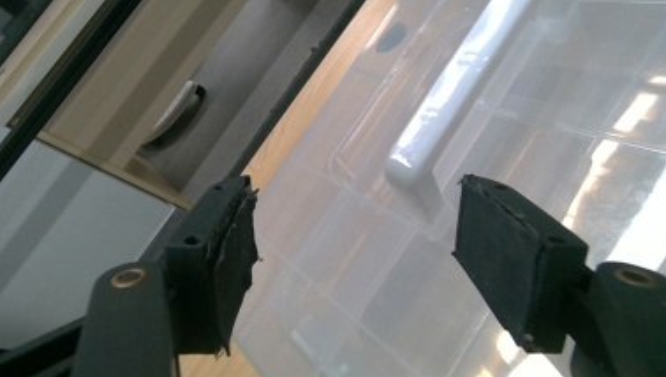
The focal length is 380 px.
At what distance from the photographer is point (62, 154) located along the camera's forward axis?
116.1cm

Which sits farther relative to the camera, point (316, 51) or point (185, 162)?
point (185, 162)

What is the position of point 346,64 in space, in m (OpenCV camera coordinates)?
(0.017, -0.167, 0.513)

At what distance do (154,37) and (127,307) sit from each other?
141.3cm

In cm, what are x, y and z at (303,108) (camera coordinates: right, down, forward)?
(-4.0, -10.9, 51.8)

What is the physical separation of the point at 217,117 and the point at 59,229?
79.0cm

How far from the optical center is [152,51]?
1255 millimetres

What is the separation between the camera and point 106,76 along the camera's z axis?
1190 millimetres

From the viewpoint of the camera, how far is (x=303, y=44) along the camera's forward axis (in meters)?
1.635

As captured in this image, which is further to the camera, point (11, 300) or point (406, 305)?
point (11, 300)

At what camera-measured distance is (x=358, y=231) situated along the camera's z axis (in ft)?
1.277

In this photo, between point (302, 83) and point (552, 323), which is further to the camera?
point (302, 83)

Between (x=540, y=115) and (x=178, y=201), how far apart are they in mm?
1410

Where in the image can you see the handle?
(436, 136)

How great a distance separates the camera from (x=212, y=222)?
0.269 feet

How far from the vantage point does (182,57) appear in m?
1.328

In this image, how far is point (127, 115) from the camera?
4.184 feet

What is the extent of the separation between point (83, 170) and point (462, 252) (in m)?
1.396
